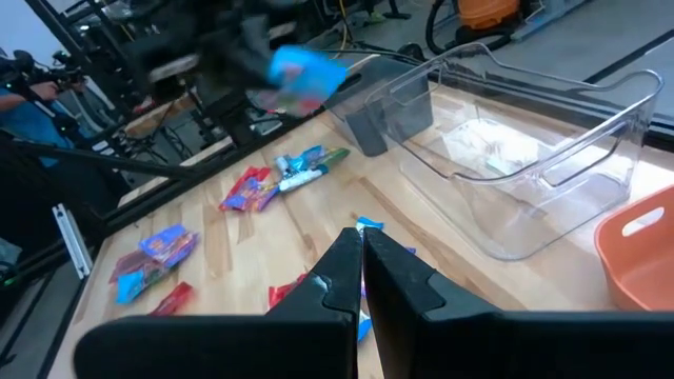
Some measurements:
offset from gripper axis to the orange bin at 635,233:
20 cm right, then 6 cm down
